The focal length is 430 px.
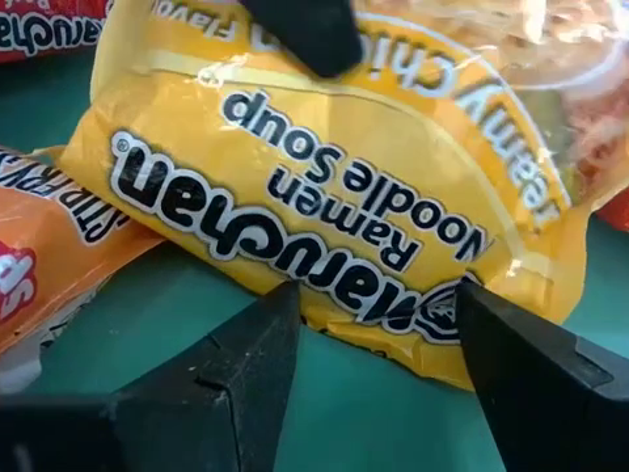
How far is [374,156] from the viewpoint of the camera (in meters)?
0.096

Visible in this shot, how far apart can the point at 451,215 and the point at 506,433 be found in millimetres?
47

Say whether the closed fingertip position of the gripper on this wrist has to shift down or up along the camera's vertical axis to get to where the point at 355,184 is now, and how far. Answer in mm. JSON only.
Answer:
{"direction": "up", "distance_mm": 31}

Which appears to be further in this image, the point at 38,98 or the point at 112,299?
the point at 38,98

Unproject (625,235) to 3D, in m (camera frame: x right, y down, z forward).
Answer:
(0.109, 0.000, 0.141)

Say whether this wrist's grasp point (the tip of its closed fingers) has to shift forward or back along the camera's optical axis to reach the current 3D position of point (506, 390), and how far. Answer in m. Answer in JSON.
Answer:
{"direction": "back", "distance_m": 0.027}

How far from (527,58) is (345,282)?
69mm

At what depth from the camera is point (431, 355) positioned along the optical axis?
0.104 m

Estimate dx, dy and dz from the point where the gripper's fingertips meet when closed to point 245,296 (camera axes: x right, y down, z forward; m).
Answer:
(-0.037, -0.003, 0.005)

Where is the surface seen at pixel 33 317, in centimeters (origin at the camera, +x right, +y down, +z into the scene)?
(-5.8, 1.7, 9.3)

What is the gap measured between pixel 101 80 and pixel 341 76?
5.8cm

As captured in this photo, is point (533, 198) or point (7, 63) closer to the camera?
point (533, 198)

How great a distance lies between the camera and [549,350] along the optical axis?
70 mm

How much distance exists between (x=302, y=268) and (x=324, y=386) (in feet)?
0.093

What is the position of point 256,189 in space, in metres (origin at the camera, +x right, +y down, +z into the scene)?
(-0.013, -0.011, 0.100)

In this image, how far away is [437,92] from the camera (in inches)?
3.69

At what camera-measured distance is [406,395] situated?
102 millimetres

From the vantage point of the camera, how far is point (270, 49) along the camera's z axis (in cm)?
9.8

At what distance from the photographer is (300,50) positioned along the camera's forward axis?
0.306ft

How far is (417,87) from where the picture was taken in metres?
0.094

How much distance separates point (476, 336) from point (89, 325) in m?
0.090

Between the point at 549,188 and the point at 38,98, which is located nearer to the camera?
the point at 549,188

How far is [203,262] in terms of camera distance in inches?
4.66

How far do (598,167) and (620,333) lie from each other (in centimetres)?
5.2

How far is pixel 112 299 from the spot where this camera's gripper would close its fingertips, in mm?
69
